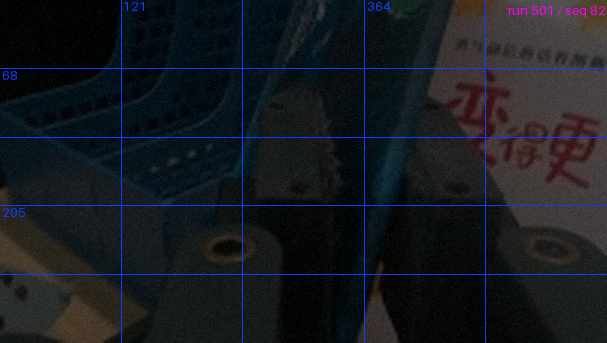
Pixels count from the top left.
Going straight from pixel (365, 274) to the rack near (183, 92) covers 50 cm.
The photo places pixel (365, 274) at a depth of 8 cm.
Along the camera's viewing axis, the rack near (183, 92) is 57 cm out.
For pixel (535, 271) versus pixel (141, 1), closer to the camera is pixel (535, 271).
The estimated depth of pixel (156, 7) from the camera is 61 cm.
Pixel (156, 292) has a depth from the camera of 42 cm.
